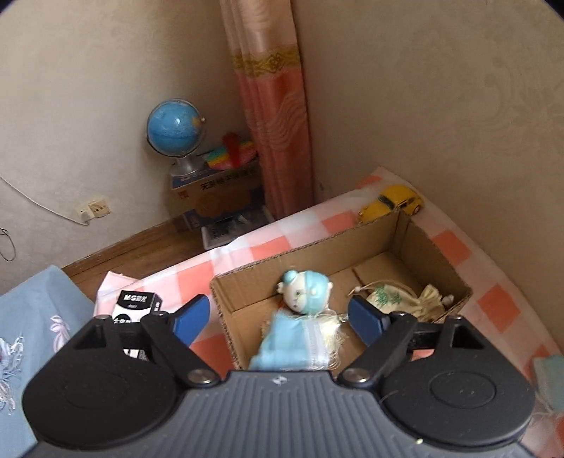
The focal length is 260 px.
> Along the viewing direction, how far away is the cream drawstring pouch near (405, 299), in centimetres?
About 24.5 centimetres from the camera.
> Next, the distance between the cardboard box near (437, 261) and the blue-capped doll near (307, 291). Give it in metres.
I'd say 0.146 metres.
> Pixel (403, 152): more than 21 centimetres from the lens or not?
Yes
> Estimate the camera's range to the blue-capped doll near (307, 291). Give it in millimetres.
Approximately 258 millimetres.
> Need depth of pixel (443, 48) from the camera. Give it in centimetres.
Roughly 23.0 centimetres from the viewpoint.
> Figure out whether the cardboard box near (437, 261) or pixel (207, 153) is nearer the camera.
I'd say the cardboard box near (437, 261).
